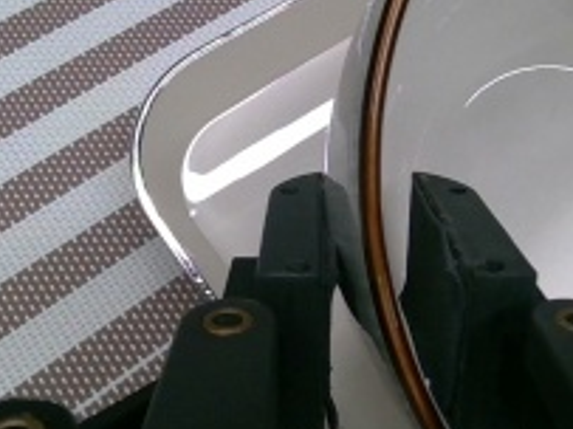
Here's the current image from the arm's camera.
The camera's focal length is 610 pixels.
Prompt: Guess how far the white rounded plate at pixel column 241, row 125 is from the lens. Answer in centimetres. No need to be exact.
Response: 16 centimetres

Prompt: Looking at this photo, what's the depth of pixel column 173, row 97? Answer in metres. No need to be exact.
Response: 0.15 metres

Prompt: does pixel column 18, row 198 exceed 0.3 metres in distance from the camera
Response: no

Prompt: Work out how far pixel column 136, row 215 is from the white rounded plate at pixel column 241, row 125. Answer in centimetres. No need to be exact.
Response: 3 centimetres

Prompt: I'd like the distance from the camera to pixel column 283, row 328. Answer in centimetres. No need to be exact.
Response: 7 centimetres

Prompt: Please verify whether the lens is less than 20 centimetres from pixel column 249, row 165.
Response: yes

